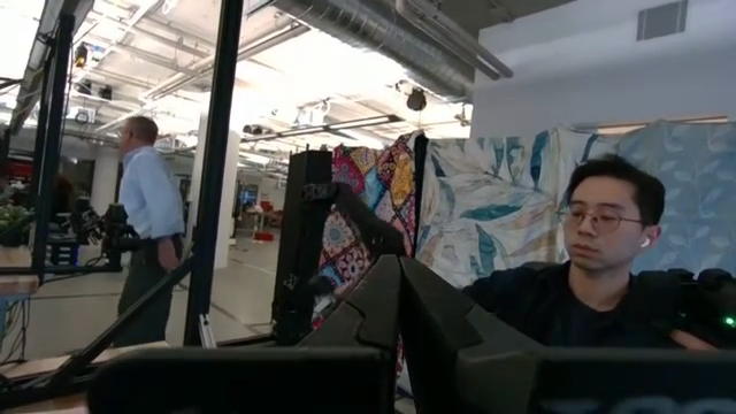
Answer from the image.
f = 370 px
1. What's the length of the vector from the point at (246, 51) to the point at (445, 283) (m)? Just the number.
3.93
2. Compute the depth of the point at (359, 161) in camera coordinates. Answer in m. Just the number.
2.97
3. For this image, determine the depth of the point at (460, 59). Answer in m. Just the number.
3.31
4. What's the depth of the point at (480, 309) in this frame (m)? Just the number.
0.07
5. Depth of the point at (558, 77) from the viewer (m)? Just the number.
2.79
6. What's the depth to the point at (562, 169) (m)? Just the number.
1.87
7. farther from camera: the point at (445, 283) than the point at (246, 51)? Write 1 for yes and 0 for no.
0
